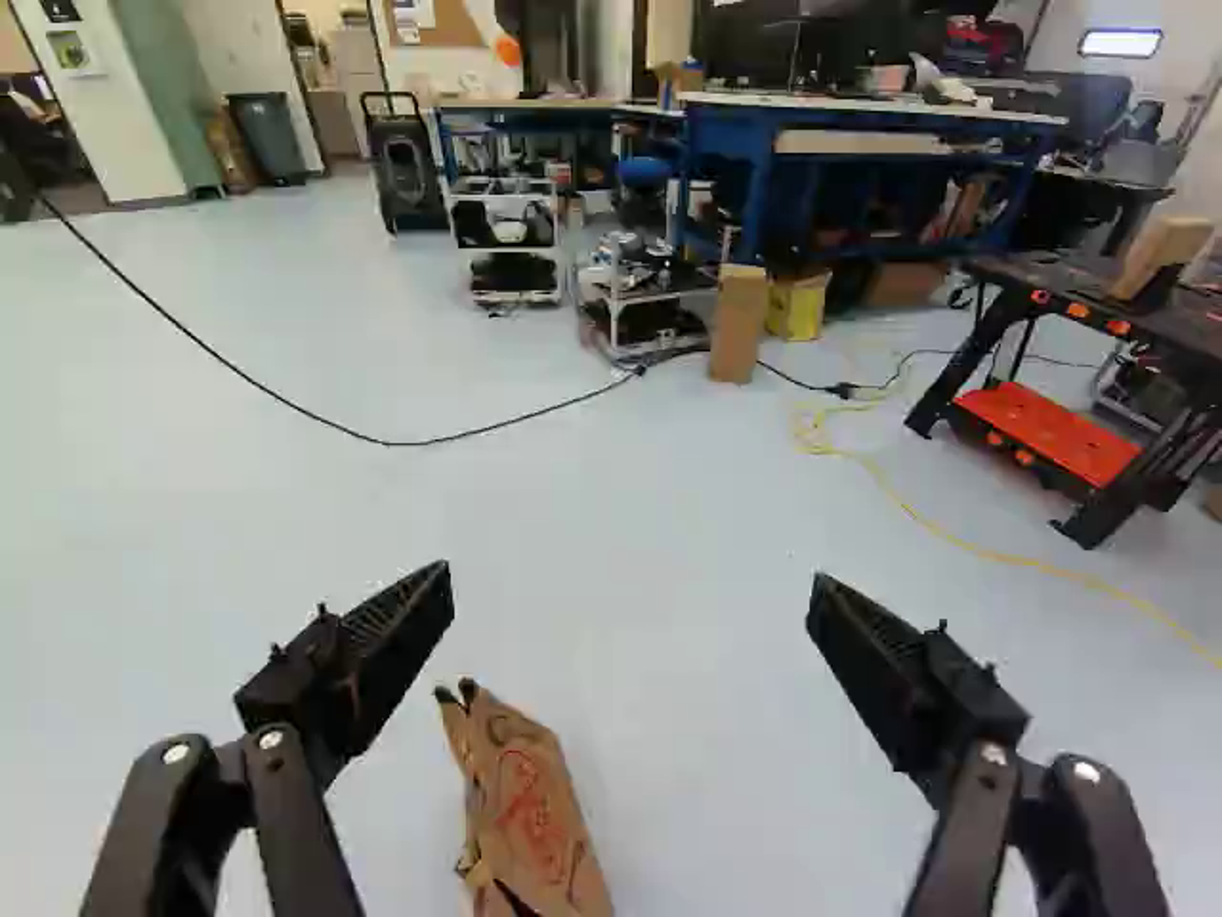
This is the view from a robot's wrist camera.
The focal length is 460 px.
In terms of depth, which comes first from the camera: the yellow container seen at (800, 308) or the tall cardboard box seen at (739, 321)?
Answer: The tall cardboard box is closer.
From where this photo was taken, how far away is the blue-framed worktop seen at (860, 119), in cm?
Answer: It's roughly 146.7 centimetres from the lens.
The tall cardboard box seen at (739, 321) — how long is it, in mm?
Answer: Roughly 452 millimetres at its longest.
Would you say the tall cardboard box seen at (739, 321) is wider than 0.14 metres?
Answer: yes
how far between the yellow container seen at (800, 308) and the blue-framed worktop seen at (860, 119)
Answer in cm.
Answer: My estimate is 81.0 centimetres.
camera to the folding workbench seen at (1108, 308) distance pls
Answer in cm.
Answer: Looks like 88.5 centimetres.
